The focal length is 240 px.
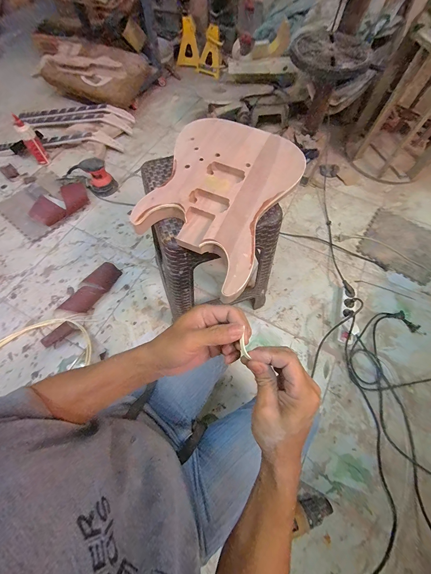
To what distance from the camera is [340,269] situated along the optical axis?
39.84 inches

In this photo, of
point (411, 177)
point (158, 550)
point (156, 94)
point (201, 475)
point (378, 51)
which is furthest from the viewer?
point (156, 94)

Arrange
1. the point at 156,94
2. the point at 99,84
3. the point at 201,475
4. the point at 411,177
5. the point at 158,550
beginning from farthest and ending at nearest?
the point at 156,94 > the point at 99,84 > the point at 411,177 > the point at 201,475 > the point at 158,550

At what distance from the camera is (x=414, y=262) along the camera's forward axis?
3.301 feet

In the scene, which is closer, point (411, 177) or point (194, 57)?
point (411, 177)

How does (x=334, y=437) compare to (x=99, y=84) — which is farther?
(x=99, y=84)

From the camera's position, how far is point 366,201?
114.9 centimetres

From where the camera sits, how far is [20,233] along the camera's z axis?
3.465ft

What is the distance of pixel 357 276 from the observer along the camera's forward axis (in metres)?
1.003

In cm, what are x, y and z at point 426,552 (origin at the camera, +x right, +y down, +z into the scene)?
(54.7, 69.1, 63.5)

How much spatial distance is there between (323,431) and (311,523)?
0.227 meters

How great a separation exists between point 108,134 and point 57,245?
68.8 cm

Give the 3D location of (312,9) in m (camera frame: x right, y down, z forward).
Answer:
(0.443, -1.276, 1.122)

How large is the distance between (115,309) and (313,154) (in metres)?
1.107

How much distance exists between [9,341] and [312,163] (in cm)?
144.6

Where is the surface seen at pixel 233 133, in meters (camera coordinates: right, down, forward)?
(0.042, -0.371, 0.591)

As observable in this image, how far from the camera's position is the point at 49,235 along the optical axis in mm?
1053

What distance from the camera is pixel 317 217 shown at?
3.665ft

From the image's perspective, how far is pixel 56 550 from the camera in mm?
169

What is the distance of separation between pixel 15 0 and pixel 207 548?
2755 mm

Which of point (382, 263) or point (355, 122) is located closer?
point (382, 263)

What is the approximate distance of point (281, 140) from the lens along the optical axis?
58.4 cm

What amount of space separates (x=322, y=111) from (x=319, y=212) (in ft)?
1.562
